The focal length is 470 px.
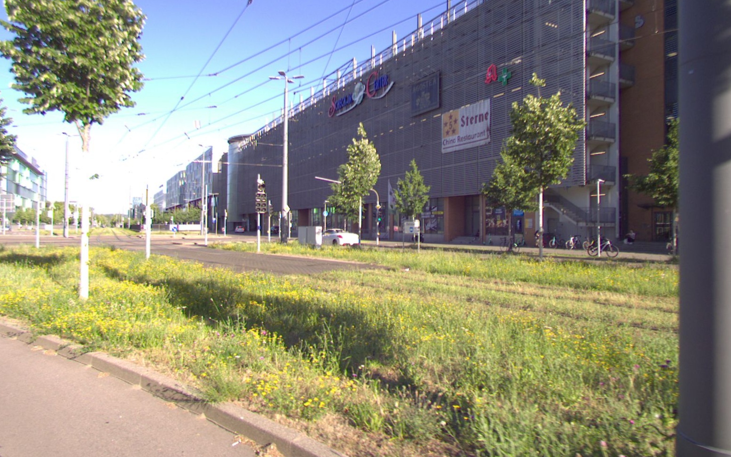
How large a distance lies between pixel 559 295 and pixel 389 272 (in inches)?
259

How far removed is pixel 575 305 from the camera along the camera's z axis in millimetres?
9855

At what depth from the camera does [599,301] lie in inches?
409

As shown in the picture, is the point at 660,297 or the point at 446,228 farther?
the point at 446,228

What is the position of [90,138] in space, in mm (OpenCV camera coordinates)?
(-4710, -1506, 7891)

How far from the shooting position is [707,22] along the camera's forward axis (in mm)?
2164

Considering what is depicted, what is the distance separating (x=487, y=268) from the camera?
54.8 ft

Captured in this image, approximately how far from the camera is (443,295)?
11141 millimetres

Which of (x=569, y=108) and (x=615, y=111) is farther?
(x=615, y=111)

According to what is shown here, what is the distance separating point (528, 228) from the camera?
39835 millimetres

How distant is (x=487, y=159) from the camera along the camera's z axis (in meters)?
43.2

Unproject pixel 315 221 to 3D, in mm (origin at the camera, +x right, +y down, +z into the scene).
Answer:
(-8397, -1133, 79452)

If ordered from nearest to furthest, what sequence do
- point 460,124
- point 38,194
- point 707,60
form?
point 707,60 < point 38,194 < point 460,124

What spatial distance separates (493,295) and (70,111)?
30.4ft

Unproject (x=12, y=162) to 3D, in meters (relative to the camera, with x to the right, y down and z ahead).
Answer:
(-12.77, -2.32, 16.60)

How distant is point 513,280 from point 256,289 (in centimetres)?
756

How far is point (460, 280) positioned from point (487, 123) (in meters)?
32.1

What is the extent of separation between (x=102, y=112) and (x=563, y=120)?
549 inches

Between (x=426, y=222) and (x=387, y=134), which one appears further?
(x=387, y=134)

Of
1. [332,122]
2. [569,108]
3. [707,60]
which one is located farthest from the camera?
[332,122]

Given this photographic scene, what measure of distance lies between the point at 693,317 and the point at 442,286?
220 inches

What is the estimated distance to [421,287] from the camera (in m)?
12.5

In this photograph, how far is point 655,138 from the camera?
35993 millimetres
